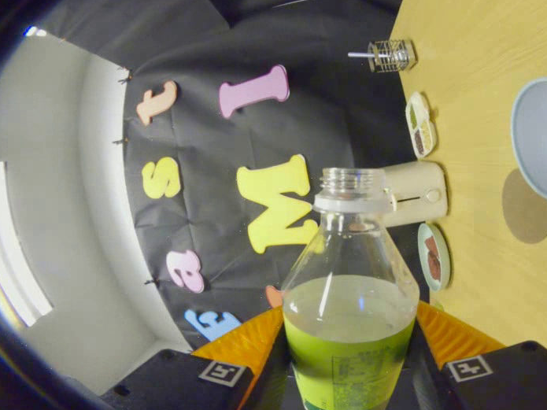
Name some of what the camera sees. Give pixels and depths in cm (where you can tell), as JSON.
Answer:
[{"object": "wooden table", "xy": [524, 11]}, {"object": "round brown coaster", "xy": [526, 207], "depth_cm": 20.4}, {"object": "cream toaster", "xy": [415, 193], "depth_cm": 45.6}, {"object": "clear uncapped bottle", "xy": [349, 286]}, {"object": "small wire basket", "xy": [390, 55]}]

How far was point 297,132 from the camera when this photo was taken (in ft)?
2.574

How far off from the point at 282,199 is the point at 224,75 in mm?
578

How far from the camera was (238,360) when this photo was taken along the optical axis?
8.2 centimetres

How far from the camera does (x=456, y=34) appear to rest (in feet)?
0.811

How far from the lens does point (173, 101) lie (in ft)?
3.067

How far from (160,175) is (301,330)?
106.4 cm

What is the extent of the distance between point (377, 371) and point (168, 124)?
1129mm

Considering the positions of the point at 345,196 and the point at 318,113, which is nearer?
the point at 345,196

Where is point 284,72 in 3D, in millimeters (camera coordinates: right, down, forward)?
(8, -507, 750)

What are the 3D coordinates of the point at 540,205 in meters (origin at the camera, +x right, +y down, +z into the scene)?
(0.312, 0.004, 0.175)

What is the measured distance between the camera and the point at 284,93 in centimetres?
76.9

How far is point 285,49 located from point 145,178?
83.0 centimetres

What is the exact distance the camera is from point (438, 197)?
1.467 ft

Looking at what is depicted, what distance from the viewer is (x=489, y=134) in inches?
10.38

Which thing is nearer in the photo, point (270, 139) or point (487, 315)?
point (487, 315)

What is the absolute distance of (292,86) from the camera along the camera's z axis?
0.753 meters
